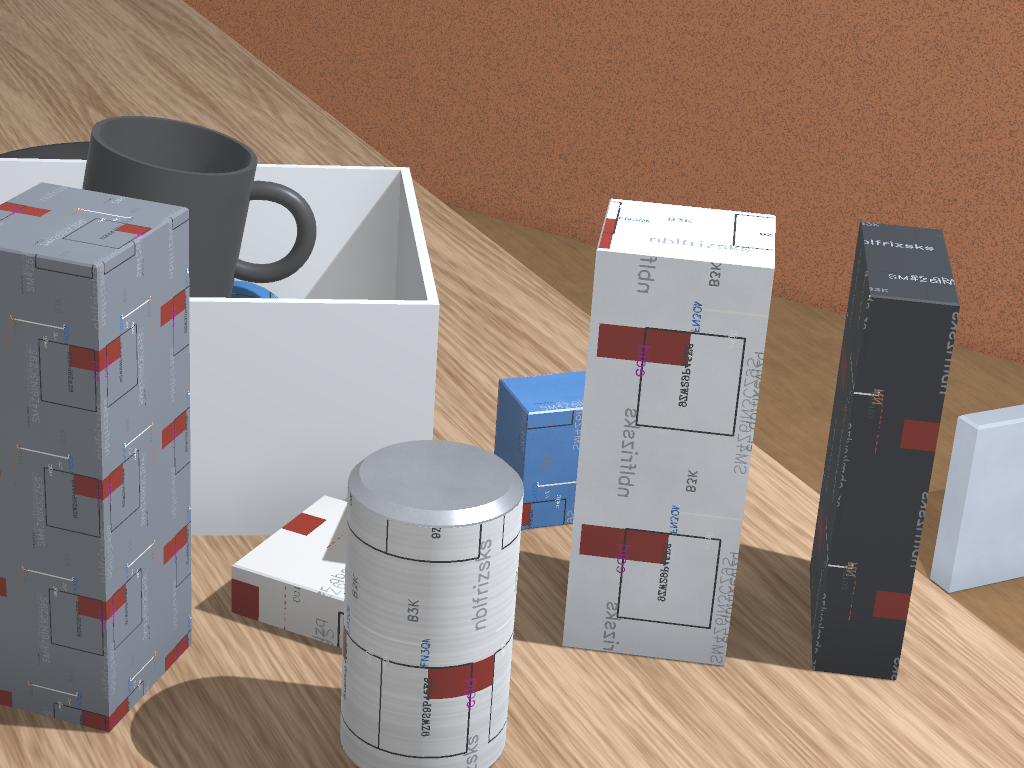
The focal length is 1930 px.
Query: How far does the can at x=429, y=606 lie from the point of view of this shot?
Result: Roughly 71.0 cm.
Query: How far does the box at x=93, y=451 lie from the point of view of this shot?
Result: Roughly 71.8 cm.
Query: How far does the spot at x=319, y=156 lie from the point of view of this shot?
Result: Roughly 145.8 cm.
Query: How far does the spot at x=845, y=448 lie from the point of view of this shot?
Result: Roughly 79.8 cm.
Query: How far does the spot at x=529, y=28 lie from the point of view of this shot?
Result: Roughly 370.8 cm.
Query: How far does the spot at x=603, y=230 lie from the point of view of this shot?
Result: Roughly 79.1 cm.
